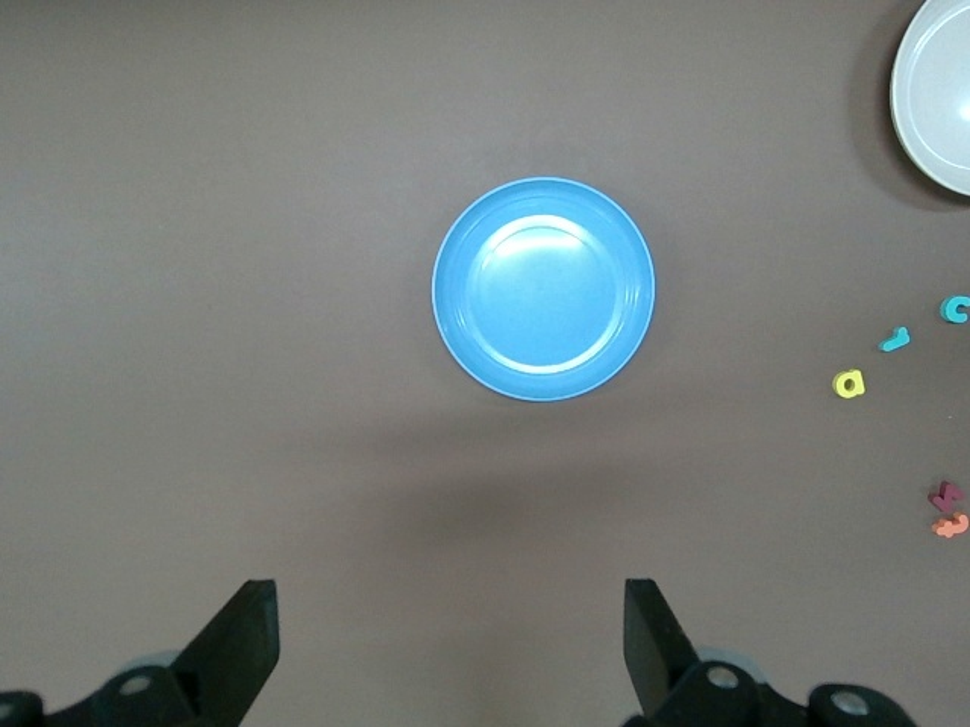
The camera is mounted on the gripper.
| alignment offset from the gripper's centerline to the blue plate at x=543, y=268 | Right by 59 millimeters; up by 122 millimeters. |
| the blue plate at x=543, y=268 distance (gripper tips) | 409 millimeters. |
